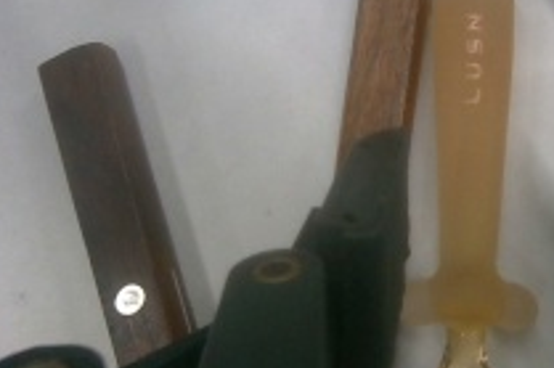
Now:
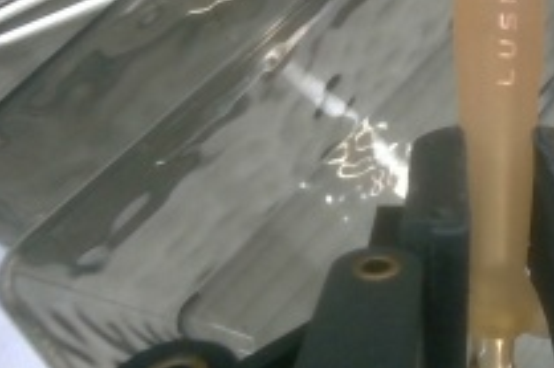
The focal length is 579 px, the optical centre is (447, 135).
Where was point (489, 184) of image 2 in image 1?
moved
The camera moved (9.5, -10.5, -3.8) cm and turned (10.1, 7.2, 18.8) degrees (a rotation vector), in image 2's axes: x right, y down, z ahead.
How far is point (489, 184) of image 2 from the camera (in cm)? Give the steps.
Same point in image 1: it moved, so can't triangulate
Depth by eye ≈ 8.6 cm
